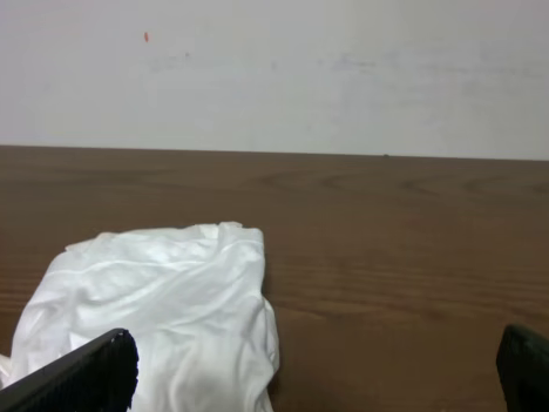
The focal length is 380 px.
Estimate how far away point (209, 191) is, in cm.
49.8
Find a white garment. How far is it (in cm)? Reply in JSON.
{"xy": [157, 282], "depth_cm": 28.0}
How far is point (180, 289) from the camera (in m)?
0.270
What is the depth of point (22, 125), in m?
0.585
